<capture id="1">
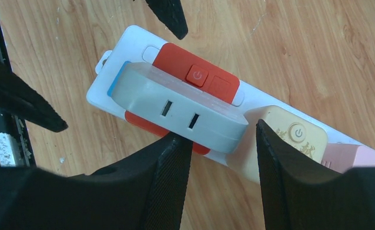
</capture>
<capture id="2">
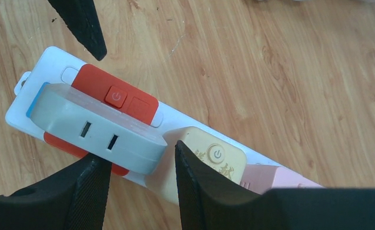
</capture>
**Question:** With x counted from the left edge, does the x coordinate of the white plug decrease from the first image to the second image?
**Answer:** Yes.

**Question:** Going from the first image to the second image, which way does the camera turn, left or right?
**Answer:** Right.

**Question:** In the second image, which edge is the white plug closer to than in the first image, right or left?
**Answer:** Left.

